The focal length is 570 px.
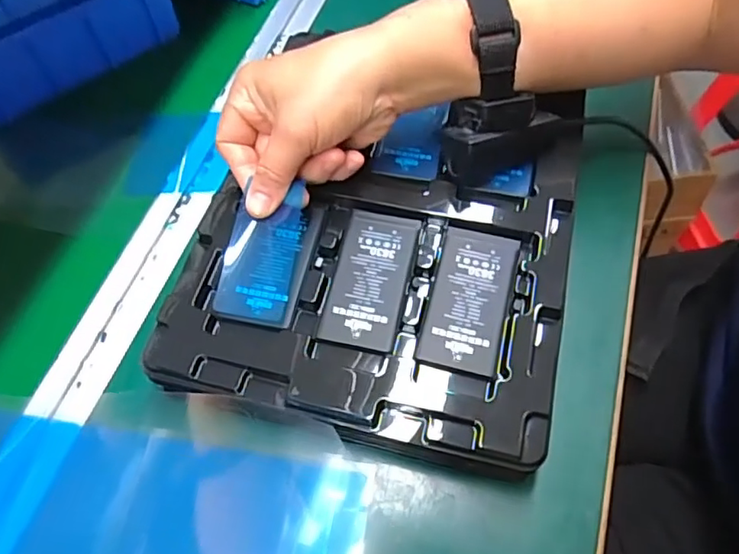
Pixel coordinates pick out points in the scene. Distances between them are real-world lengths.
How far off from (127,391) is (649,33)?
0.369 metres

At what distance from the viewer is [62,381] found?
0.353 metres

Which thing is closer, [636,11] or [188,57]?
[636,11]

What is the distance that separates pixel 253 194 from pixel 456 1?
155 mm

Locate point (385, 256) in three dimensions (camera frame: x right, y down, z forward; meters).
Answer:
(0.009, -0.012, 0.336)

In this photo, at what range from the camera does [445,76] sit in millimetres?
317

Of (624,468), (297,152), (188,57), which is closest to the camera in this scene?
(297,152)

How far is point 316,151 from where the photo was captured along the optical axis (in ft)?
1.040

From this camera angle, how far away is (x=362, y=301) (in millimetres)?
321

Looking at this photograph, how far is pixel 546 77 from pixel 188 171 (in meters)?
0.265

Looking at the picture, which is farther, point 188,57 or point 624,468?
point 188,57

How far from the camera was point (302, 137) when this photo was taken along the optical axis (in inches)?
11.86

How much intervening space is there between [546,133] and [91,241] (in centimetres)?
32.2

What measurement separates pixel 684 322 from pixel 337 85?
34.9 cm

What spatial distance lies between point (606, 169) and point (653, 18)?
0.129 metres

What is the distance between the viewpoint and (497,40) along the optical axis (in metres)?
0.311

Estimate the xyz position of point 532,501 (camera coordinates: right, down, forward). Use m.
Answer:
(0.092, 0.127, 0.319)

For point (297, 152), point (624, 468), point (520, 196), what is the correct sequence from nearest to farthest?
point (297, 152) < point (520, 196) < point (624, 468)

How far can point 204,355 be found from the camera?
0.306 m

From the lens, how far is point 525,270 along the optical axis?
1.061 feet

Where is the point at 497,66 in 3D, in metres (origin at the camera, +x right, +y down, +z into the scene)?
(0.072, -0.118, 0.318)

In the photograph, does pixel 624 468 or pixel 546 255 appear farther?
pixel 624 468

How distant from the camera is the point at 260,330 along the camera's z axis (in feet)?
1.044
